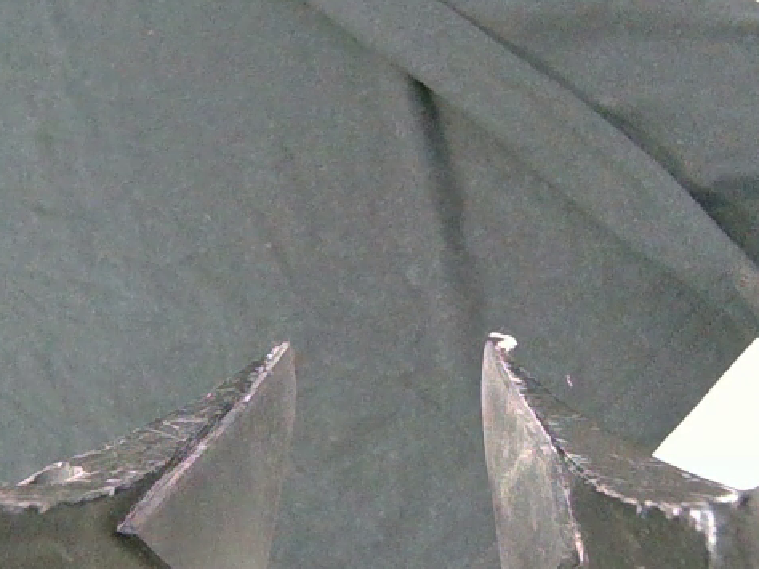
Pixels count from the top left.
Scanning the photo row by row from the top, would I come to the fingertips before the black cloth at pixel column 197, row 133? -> No.
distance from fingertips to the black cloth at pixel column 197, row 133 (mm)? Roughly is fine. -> Approximately 204 millimetres.
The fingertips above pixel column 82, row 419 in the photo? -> Yes.
